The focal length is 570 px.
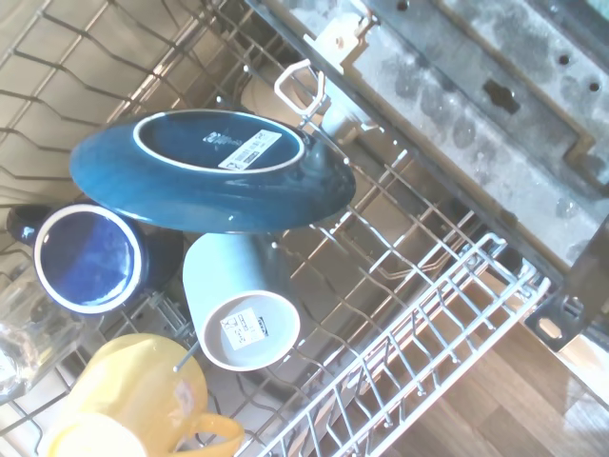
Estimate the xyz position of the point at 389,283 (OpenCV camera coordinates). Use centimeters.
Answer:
(6.9, 4.7, 51.4)

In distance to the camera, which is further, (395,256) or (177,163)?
(395,256)

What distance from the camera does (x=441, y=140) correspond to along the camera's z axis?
0.28 m

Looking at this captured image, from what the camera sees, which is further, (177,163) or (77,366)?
(77,366)

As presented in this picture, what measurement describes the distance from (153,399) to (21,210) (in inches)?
7.77

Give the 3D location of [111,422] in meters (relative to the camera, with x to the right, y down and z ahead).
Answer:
(-0.136, 0.129, 0.390)

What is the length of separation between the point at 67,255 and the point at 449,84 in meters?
0.33

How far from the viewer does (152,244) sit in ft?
1.49

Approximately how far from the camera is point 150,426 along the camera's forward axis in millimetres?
408

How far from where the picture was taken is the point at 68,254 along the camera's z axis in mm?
455

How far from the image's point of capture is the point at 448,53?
27.4 centimetres

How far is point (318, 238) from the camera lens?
51.0 centimetres

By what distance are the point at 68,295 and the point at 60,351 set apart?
0.163 ft

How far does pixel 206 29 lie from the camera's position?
0.52 metres

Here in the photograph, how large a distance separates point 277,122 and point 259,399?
26.0 cm

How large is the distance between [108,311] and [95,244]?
0.177ft

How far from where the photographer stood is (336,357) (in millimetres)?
525

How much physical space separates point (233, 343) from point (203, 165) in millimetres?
139

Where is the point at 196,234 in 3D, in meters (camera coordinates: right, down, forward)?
(-0.104, 0.003, 0.509)

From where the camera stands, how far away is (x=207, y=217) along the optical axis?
341 millimetres
